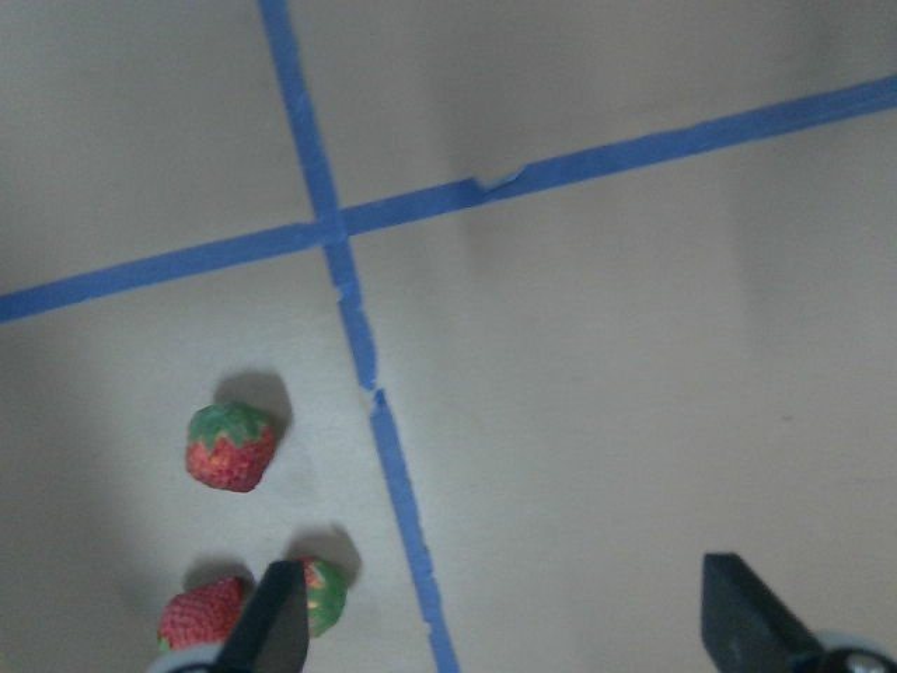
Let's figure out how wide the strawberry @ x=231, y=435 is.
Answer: approximately 2.9cm
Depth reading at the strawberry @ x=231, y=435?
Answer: approximately 23.0cm
